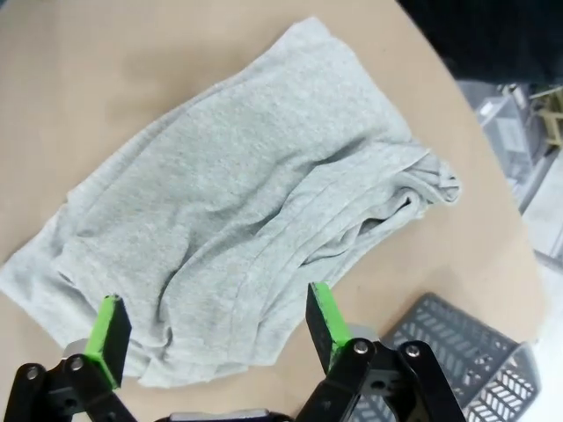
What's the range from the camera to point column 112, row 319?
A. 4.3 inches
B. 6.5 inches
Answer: A.
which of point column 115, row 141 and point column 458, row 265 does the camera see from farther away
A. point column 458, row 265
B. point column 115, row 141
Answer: A.
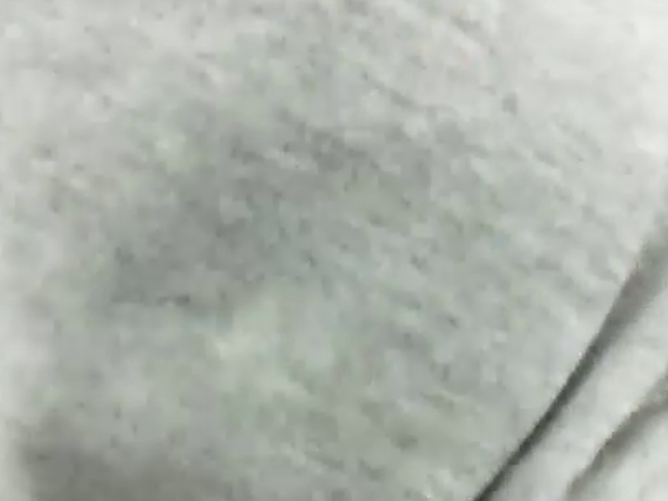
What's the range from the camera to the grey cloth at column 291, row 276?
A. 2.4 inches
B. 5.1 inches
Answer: A.
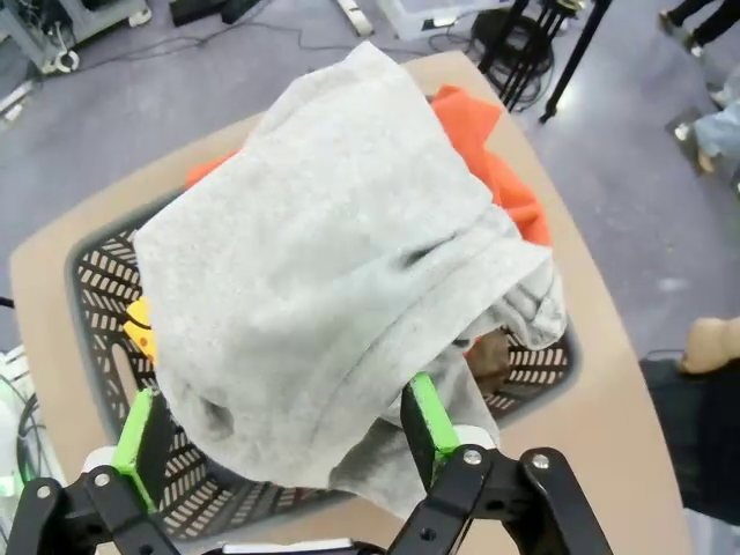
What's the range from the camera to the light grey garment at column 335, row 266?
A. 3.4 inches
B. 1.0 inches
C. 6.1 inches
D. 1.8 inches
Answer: C.
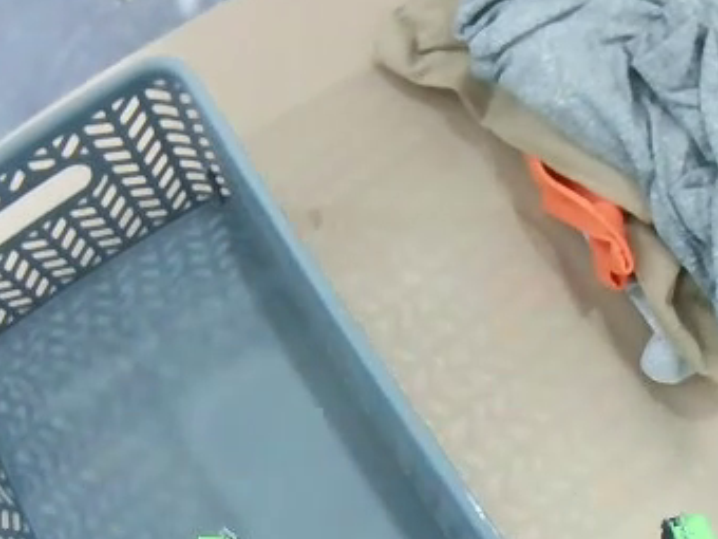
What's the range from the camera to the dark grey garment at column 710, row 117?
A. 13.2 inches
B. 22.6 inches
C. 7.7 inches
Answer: A.
